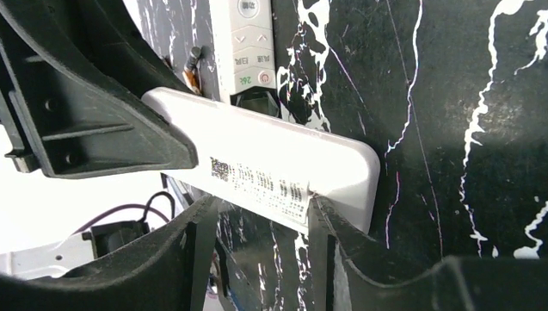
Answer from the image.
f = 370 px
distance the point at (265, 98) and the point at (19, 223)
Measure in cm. Approx. 73 cm
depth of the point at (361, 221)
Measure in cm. Approx. 15 cm
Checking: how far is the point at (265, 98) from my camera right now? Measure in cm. Approx. 22 cm
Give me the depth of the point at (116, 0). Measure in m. Approx. 0.22 m
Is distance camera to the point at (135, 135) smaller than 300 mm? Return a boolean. True
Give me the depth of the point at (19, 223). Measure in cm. Approx. 73 cm
